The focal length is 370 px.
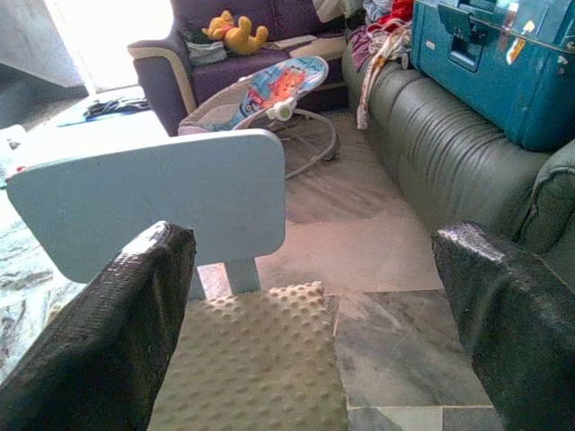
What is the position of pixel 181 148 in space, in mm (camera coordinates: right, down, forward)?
(-135, -82, 466)

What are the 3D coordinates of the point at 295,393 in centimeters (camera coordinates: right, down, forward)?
(0.9, 20.9, 42.3)

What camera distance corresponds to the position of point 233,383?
442 mm

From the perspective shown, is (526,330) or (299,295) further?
(299,295)

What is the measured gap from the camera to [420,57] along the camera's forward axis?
1.017m

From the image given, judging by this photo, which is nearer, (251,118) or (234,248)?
(234,248)

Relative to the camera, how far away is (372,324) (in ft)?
3.119

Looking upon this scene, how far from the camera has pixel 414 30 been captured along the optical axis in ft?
3.352

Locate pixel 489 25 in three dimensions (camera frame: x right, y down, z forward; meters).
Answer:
(0.393, -0.366, 0.709)

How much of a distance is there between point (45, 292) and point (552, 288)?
1422mm

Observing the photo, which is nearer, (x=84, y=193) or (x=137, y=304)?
(x=137, y=304)

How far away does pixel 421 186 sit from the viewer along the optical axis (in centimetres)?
99.9

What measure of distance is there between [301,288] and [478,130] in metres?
0.526

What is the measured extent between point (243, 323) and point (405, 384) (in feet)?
1.705

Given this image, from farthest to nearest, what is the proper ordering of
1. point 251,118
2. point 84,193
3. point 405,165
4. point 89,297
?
point 251,118
point 405,165
point 84,193
point 89,297

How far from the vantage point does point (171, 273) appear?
8.2 cm

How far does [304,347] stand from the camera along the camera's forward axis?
0.468 meters

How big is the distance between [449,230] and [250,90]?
5.243ft

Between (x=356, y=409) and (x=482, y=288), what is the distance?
0.846 m

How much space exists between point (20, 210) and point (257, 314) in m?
0.347

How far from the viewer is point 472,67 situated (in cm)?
79.3

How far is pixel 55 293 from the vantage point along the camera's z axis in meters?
1.180

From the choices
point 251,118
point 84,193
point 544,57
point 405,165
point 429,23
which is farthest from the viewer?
point 251,118
